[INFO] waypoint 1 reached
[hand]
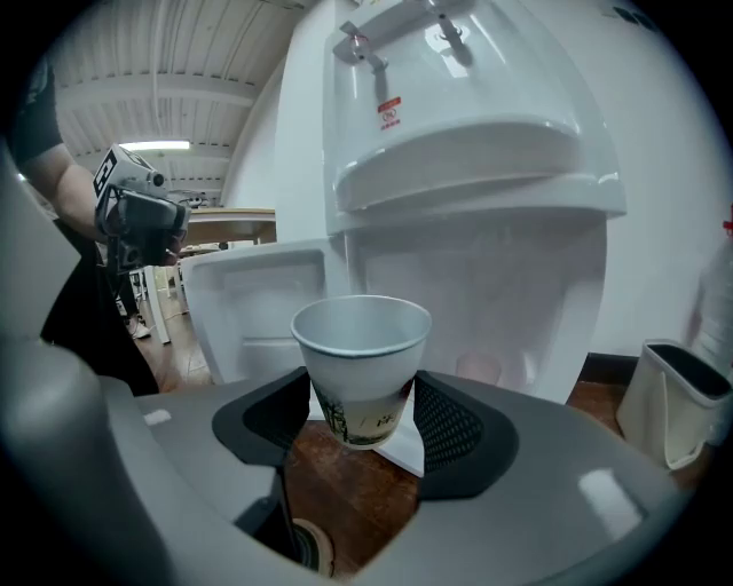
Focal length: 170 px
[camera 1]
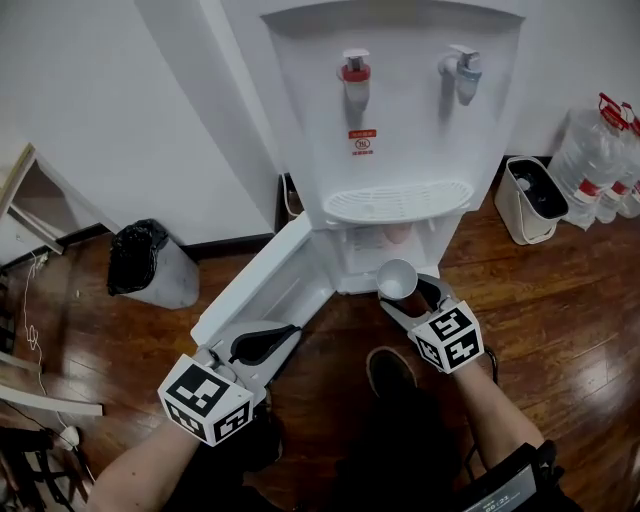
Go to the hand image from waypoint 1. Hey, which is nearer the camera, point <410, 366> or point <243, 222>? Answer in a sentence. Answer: Point <410, 366> is nearer.
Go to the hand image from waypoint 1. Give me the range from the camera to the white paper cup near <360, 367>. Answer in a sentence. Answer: The depth is 5.9 cm.
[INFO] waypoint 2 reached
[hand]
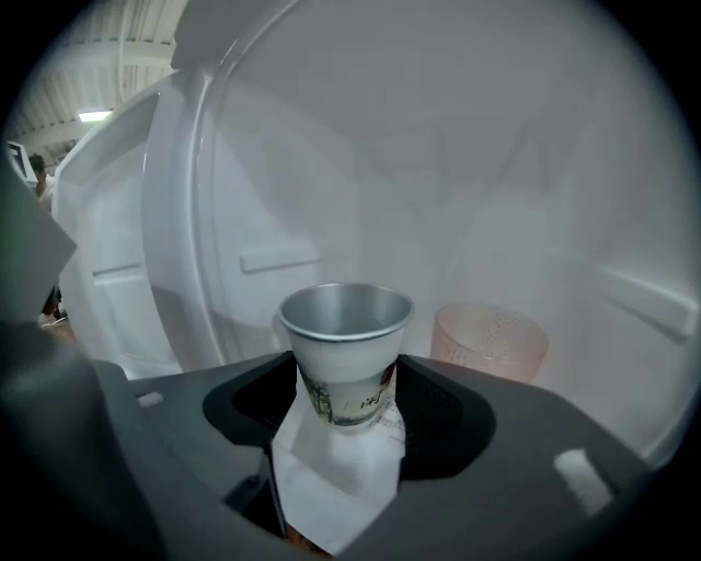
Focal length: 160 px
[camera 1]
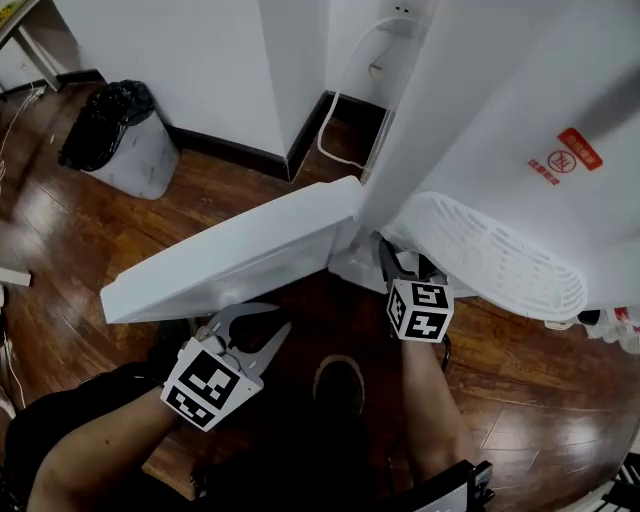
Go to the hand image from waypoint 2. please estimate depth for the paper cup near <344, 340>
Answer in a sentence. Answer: It's 5.7 cm away.
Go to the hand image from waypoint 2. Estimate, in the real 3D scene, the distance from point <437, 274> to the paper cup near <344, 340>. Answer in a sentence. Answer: It comes to 15.3 cm.
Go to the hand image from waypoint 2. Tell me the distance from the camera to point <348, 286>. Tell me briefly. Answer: About 10.3 cm from the camera.
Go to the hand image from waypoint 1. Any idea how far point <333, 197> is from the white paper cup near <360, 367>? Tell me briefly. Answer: approx 22.1 cm
